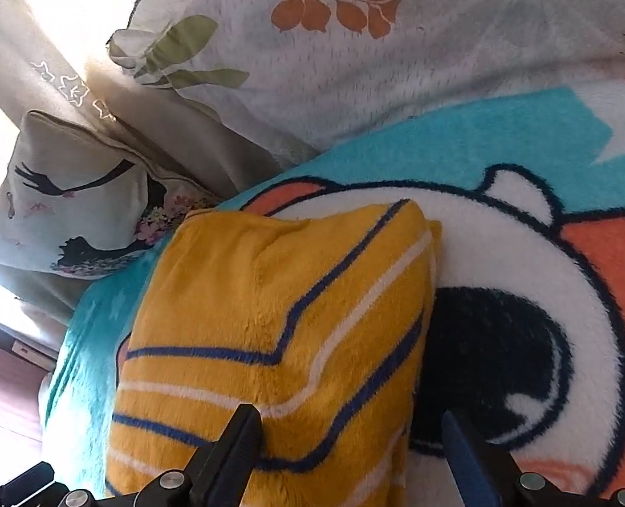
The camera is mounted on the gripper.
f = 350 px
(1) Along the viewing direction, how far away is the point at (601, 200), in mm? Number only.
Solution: 135
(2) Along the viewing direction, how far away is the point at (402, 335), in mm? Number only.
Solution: 116
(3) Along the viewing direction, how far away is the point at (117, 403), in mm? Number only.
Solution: 172
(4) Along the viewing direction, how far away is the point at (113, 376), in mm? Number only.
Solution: 358
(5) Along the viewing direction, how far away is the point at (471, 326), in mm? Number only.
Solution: 147
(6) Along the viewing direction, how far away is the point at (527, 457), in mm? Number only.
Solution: 99
